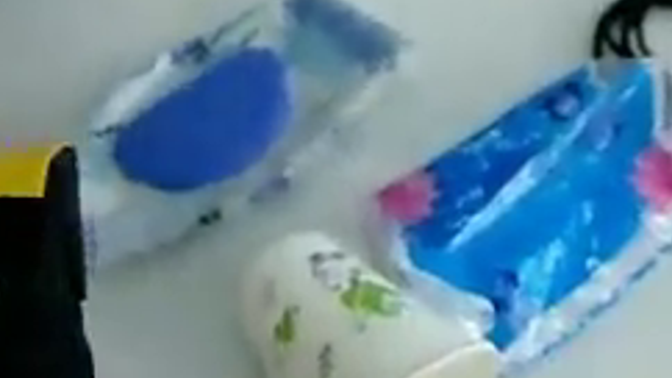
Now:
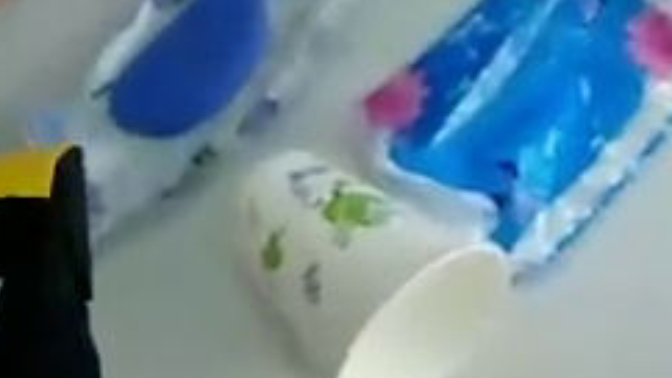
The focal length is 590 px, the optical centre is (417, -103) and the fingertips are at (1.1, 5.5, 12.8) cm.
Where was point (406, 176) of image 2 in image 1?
[418, 274]
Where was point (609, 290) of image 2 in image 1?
out of view
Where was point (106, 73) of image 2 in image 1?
[115, 116]
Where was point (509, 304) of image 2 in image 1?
out of view
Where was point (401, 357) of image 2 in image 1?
out of view
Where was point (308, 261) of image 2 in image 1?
[323, 341]
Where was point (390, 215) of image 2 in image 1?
[401, 307]
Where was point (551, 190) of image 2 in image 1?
[545, 300]
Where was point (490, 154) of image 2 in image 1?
[495, 262]
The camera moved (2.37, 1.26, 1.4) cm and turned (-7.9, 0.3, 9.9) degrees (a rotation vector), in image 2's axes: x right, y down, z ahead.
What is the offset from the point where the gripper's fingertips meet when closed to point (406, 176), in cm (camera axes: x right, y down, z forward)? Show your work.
In image 1: (418, 274)
Lens distortion: too large to triangulate
Depth by eye ≈ 18.1 cm
Right of the camera ≈ -0.4 cm
Down from the camera ≈ 9.3 cm
From the fingertips = (right, down, depth) - fingertips = (-0.4, 9.3, 18.1) - (1.1, 5.5, 12.8) = (-1.5, 3.8, 5.3) cm
Is that point where the fingertips would close? no
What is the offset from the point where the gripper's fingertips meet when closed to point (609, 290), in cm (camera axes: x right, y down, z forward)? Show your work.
In image 1: out of view, so can't triangulate
Depth by eye ≈ 15.9 cm
Right of the camera ≈ 6.5 cm
Down from the camera ≈ 13.3 cm
From the fingertips = (right, down, depth) - fingertips = (6.5, 13.3, 15.9) - (1.1, 5.5, 12.8) = (5.4, 7.8, 3.1) cm
Is that point where the fingertips would close? no
